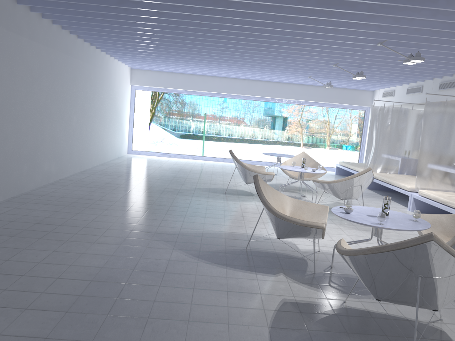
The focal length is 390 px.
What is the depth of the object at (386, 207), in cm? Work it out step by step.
Edges: (388, 196), (385, 215)
Physical size: about 17.3 cm
Size in the image = sqrt((388 - 385)^2 + (215 - 196)^2) = 19 px
Depth = focal length * physical size / size in the image = 390 * 17.3 / 19 = 355.1 cm
